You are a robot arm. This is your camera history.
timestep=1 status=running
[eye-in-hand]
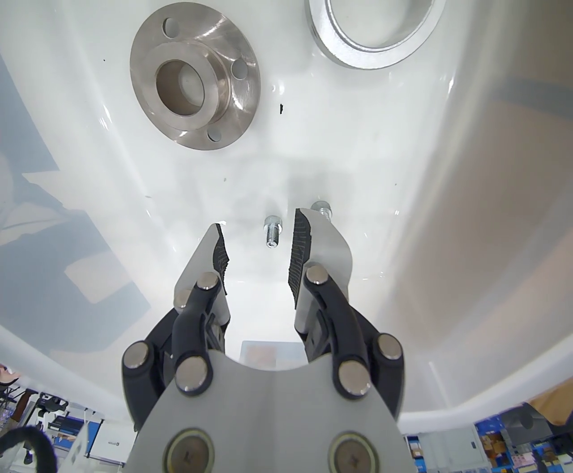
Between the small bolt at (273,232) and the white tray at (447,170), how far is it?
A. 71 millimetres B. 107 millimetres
B. 107 millimetres
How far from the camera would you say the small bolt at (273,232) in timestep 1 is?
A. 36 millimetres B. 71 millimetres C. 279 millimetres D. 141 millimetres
D. 141 millimetres
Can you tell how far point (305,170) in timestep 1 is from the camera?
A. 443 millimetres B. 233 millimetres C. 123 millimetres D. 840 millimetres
C. 123 millimetres
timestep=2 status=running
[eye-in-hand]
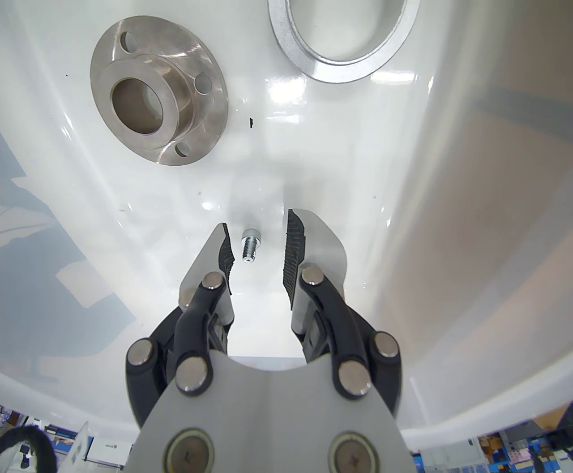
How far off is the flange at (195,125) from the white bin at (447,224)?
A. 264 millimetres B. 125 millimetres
B. 125 millimetres
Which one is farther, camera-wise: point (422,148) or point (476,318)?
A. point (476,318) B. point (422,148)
B. point (422,148)
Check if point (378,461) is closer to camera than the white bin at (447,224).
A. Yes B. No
A. Yes
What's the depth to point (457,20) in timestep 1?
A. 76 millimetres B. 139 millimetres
A. 76 millimetres
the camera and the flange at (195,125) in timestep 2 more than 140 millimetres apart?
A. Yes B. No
B. No
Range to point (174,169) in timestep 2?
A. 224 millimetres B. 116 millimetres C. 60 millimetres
B. 116 millimetres
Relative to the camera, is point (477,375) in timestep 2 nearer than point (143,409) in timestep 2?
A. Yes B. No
B. No
